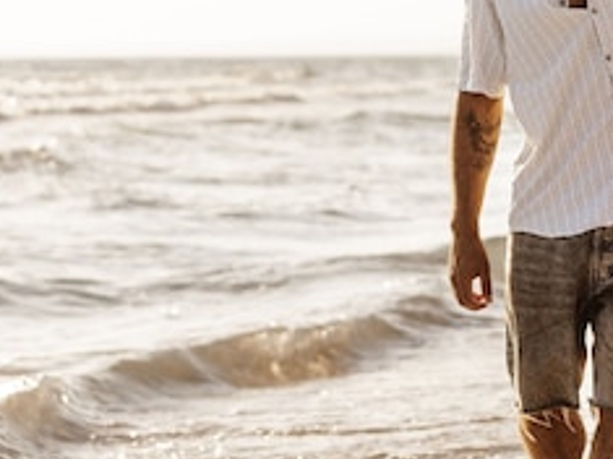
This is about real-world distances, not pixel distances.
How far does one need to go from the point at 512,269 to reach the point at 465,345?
19.8 feet

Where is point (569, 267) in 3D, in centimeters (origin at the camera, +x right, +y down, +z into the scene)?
(71, 10, 517)

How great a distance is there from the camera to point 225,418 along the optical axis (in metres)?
9.16

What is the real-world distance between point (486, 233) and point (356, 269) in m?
2.32

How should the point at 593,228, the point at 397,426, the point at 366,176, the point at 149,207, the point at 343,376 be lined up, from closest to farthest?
1. the point at 593,228
2. the point at 397,426
3. the point at 343,376
4. the point at 149,207
5. the point at 366,176

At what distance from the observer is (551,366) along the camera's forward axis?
5.22m

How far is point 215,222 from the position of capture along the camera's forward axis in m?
18.3

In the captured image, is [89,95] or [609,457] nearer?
[609,457]

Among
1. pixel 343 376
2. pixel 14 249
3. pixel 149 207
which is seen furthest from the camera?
pixel 149 207

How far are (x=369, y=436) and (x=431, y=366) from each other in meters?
2.18

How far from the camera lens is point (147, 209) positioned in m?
19.6

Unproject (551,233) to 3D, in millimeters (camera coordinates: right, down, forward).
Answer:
(655, 11, 5162)

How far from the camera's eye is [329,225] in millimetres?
18426

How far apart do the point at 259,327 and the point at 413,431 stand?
2.96m

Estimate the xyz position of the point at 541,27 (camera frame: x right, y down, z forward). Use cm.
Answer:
(63, -54, 517)

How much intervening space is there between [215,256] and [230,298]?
86.5 inches

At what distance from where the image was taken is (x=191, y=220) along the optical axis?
18484mm

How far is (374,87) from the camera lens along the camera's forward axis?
70339 mm

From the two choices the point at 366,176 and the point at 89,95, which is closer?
the point at 366,176

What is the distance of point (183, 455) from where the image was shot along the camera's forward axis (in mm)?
8300

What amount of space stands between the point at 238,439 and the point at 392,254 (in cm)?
675

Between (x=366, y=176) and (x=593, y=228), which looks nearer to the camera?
(x=593, y=228)
